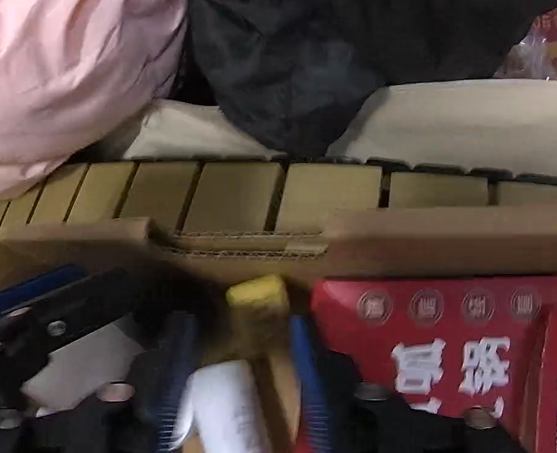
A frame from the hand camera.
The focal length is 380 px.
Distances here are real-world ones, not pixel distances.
How far from point (451, 362) is point (432, 399)? roughly 0.6 in
What is the depth value of point (432, 399)? roughly 4.3 in
Point (56, 238) or point (264, 91): which one is nearer the camera? point (56, 238)
